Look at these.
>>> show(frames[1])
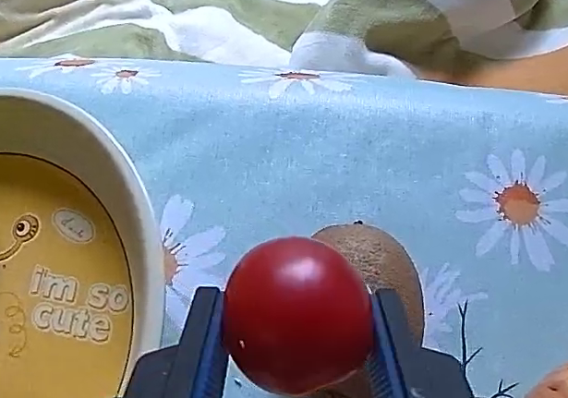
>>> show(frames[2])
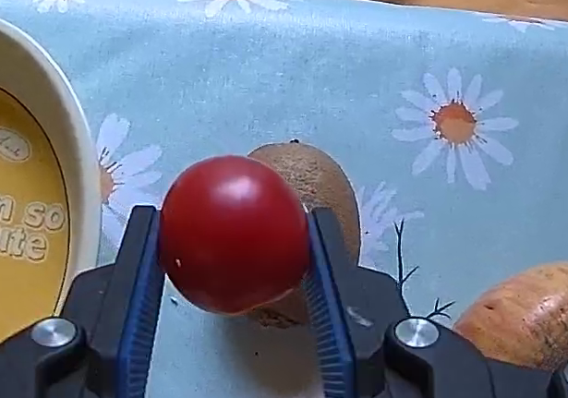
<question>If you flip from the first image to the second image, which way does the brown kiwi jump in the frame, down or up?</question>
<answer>Up</answer>
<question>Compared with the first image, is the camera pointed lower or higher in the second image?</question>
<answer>Lower</answer>
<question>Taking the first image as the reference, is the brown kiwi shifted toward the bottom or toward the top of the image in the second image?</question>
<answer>Toward the top</answer>
